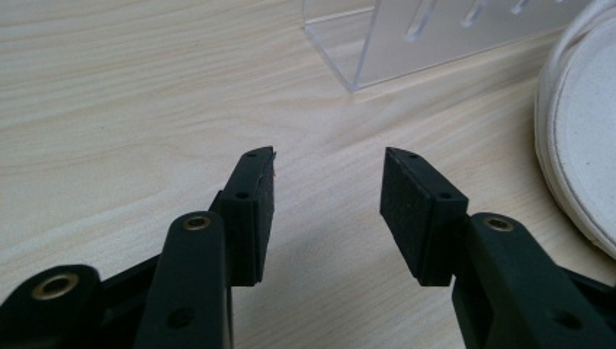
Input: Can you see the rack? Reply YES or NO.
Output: YES
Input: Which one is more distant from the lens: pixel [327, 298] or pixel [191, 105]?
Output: pixel [191, 105]
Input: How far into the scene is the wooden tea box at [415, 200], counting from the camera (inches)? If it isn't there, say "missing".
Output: missing
